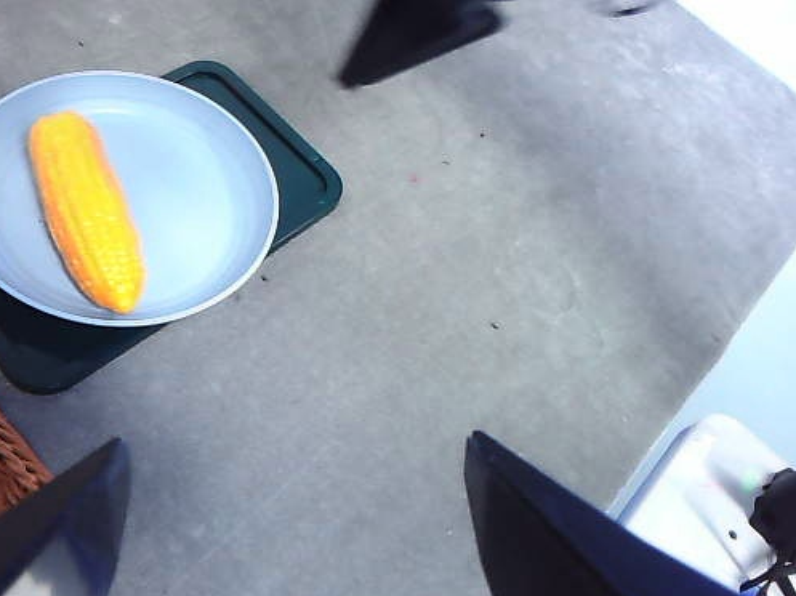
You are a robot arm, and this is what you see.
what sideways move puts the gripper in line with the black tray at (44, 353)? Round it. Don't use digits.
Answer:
Left: six inches
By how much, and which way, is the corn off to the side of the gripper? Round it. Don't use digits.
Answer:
Left: five inches
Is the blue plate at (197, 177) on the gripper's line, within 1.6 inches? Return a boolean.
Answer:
False
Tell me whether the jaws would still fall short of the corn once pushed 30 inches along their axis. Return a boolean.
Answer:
False
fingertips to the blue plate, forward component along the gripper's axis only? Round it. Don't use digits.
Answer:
Sixteen inches
